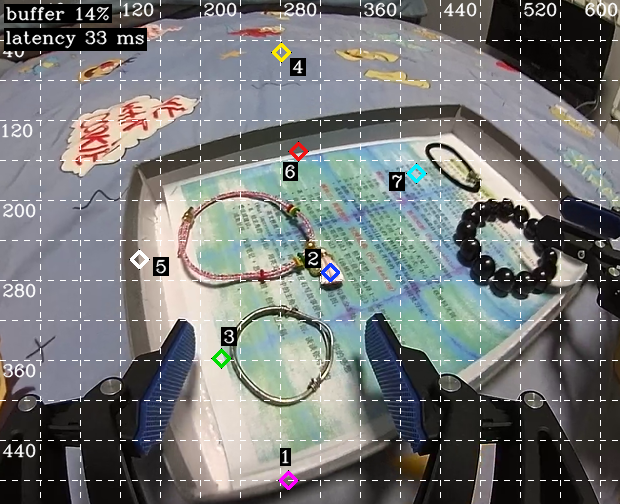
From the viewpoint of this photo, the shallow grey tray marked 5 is 14.2 cm away.
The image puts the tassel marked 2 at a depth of 16.4 cm.
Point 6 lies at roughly 22.3 cm from the camera.
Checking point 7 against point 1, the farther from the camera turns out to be point 7.
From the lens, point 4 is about 45.0 cm away.
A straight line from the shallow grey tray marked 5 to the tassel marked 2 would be 9.9 cm long.
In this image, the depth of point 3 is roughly 13.2 cm.
